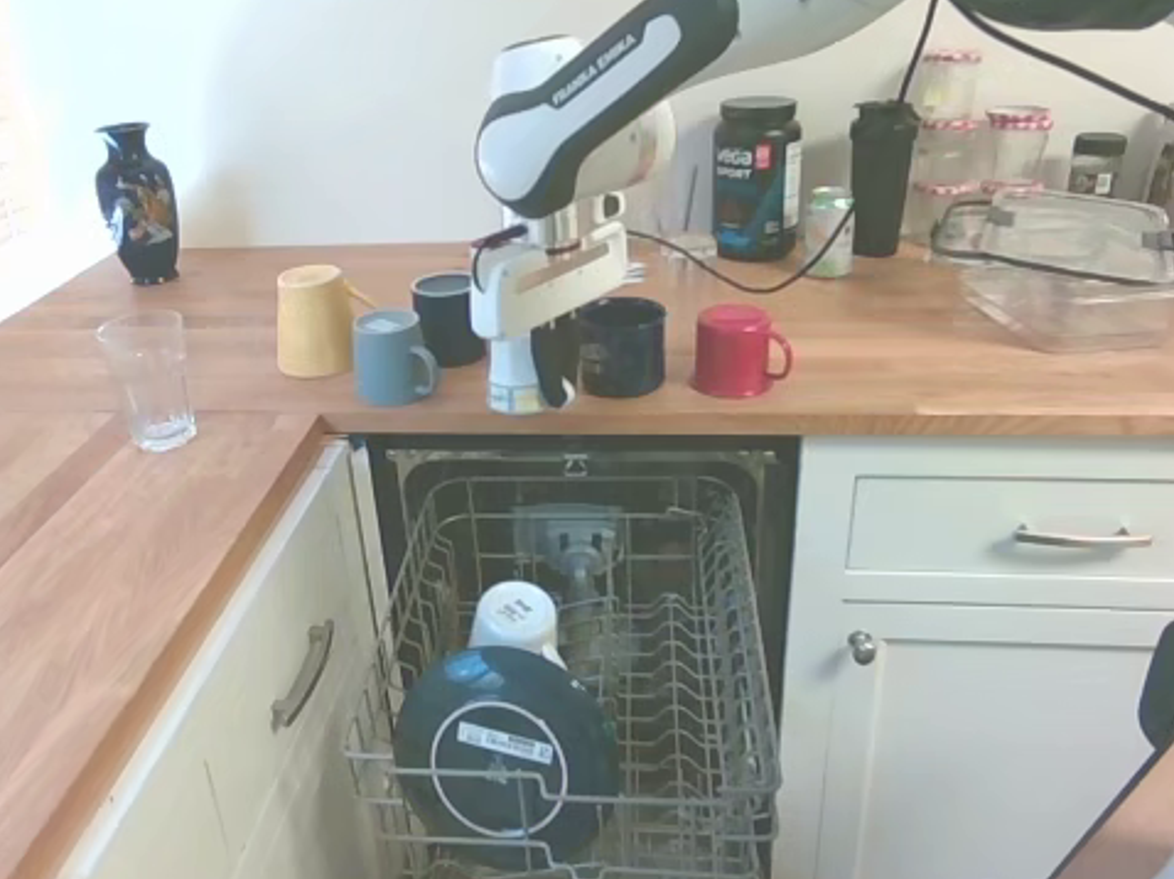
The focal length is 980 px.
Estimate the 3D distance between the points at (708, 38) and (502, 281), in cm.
30.8
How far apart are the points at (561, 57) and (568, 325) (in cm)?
26.1
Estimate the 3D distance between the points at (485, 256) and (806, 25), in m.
0.345
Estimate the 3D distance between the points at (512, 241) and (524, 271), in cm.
2.9
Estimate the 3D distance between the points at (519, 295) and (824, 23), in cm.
36.4
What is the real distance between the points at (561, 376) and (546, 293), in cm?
9.7
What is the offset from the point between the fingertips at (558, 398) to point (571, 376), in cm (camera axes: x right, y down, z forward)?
1.1, -2.3, -1.1
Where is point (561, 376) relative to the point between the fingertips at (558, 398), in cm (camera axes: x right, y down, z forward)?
0.1, -2.3, -2.3
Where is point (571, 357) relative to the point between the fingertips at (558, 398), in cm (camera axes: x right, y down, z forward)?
1.1, -4.3, -1.7
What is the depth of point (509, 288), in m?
0.883
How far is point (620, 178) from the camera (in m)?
0.797
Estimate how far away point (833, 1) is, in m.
0.608
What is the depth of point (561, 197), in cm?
75.6
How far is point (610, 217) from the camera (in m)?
0.949
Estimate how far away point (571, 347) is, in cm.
97.7
